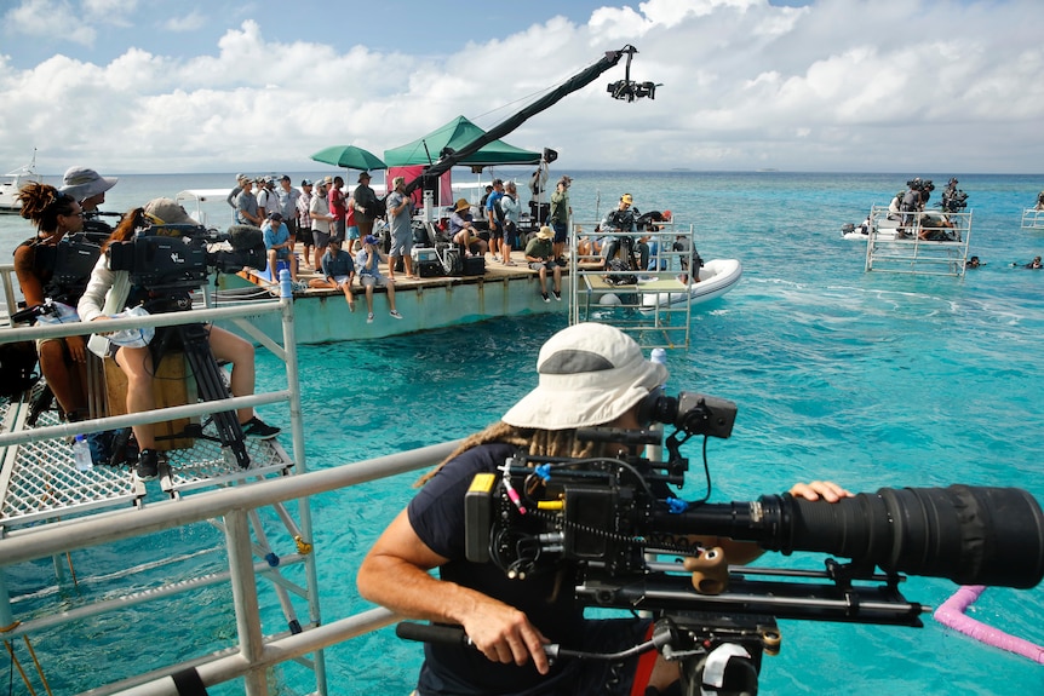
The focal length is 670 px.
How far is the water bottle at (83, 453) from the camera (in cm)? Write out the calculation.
Edge pixels: (78, 435), (85, 471)
Physical size ≈ 22.0 cm
Apparent size = √((85 - 78)² + (471 - 435)²) = 37 px
Depth = focal length × physical size / apparent size = 670 × 22.0 / 37 = 398.4 cm
